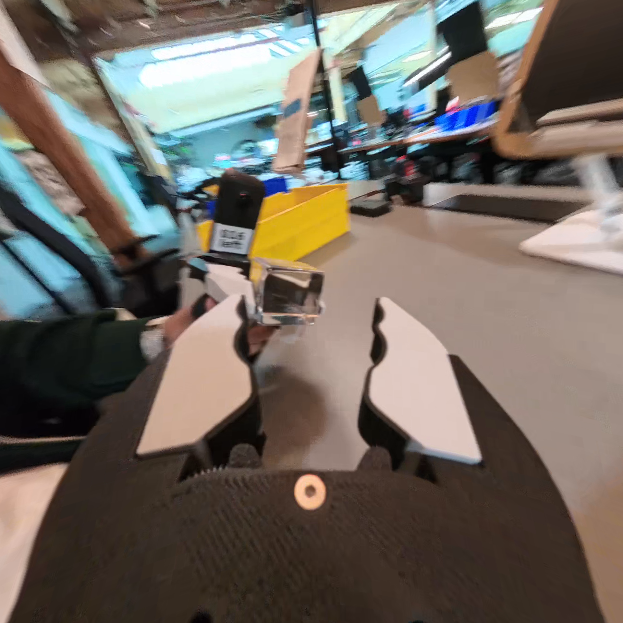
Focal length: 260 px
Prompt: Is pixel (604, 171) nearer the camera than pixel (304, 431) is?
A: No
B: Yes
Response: A: No

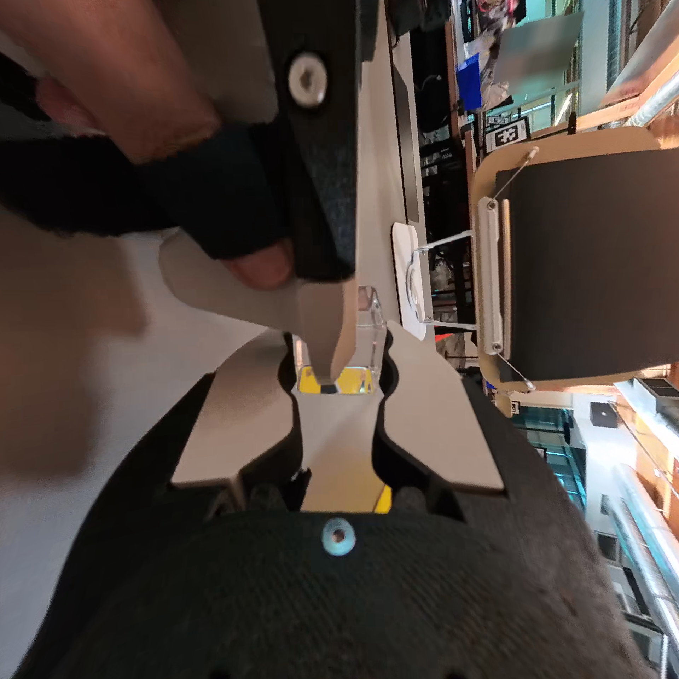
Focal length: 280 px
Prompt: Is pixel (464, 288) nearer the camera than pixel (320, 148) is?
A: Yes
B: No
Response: B: No

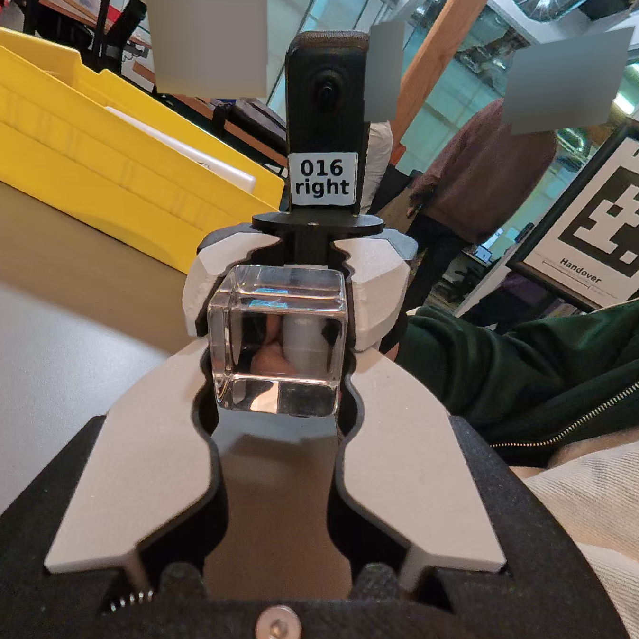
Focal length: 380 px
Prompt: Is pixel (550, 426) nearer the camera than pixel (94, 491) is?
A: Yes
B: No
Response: B: No

